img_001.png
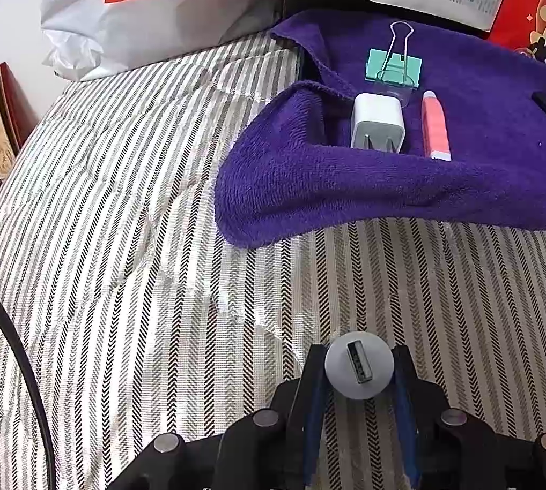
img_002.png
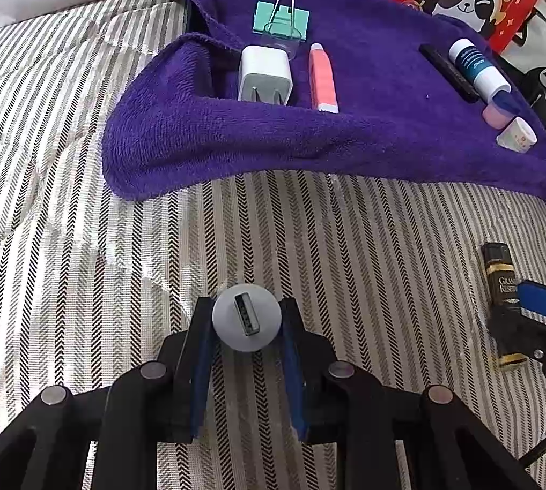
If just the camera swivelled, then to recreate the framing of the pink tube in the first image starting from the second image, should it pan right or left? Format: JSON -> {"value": "left"}
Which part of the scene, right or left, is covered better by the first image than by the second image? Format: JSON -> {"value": "left"}
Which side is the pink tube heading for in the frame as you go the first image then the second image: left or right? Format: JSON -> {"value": "left"}
